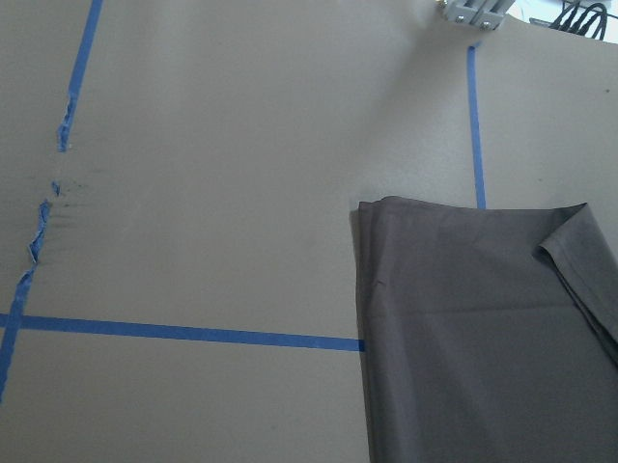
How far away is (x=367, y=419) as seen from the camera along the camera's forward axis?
0.369 m

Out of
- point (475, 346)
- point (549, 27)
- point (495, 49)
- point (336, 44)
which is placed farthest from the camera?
point (549, 27)

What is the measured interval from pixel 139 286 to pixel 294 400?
15.5cm

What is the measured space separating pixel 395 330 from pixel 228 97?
10.59 inches

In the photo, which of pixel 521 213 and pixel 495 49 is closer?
pixel 521 213

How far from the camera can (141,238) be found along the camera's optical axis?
376mm

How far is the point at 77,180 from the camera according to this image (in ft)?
1.248

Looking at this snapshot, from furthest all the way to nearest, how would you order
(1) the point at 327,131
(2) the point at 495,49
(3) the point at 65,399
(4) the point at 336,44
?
(2) the point at 495,49, (4) the point at 336,44, (1) the point at 327,131, (3) the point at 65,399

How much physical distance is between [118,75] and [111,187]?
0.113m

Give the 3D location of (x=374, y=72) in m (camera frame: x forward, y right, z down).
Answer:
(0.482, 0.069, -0.173)

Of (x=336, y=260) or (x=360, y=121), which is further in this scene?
(x=360, y=121)

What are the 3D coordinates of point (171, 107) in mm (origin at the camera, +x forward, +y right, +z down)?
(420, -129, -118)

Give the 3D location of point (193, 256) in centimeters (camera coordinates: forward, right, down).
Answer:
(38.1, -9.8, 1.9)

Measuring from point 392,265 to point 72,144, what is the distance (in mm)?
302

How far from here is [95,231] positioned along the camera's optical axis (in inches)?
14.59

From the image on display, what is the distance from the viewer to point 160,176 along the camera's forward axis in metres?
0.397

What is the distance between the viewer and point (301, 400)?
0.363 m

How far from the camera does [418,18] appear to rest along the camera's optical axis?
1.704ft

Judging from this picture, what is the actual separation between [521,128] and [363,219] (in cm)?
22.9

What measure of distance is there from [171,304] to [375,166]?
0.761ft

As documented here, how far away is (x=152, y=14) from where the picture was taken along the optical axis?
0.446m

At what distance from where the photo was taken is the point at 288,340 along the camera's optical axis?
376mm

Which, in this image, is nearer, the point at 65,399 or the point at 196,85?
the point at 65,399
